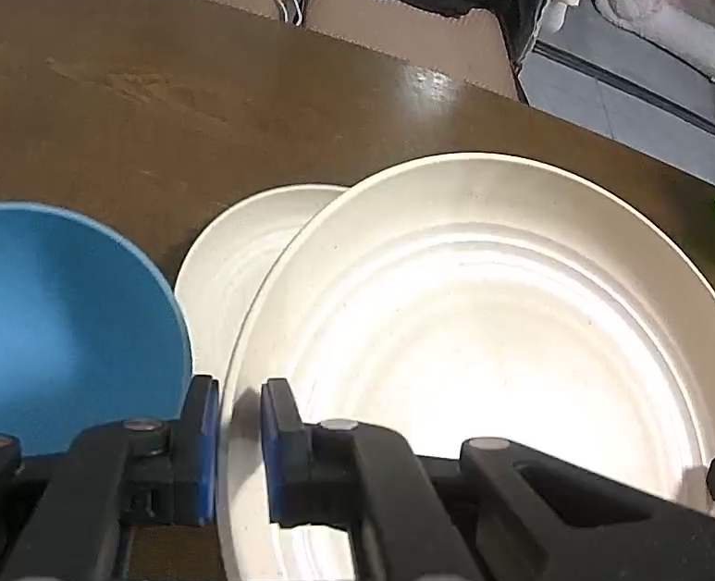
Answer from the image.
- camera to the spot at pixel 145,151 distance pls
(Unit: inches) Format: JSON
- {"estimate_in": 16.3}
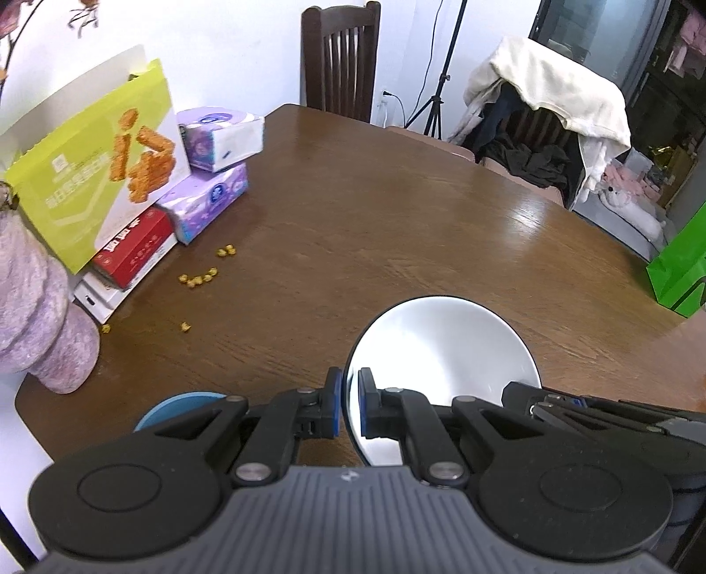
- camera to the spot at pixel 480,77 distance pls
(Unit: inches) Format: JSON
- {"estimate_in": 39.0}
